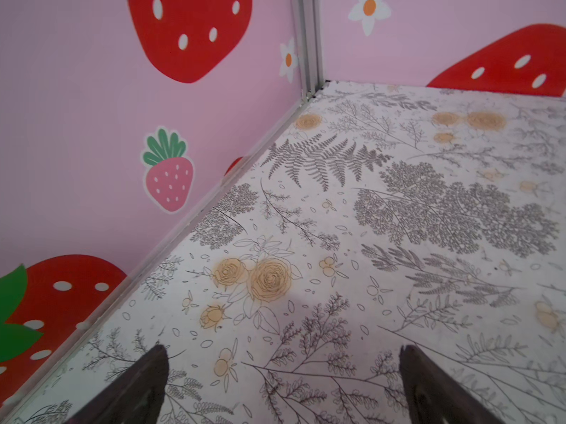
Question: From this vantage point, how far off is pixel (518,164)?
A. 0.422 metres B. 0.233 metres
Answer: B. 0.233 metres

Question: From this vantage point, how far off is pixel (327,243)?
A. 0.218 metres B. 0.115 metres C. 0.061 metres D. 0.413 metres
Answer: A. 0.218 metres

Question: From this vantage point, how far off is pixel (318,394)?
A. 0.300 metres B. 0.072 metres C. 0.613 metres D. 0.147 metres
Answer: D. 0.147 metres

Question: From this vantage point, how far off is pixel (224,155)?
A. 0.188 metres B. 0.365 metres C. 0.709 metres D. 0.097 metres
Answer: B. 0.365 metres

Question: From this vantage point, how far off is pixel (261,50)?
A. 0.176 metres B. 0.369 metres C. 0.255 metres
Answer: B. 0.369 metres

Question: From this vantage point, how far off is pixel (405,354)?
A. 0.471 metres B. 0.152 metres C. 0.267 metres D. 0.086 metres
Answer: D. 0.086 metres

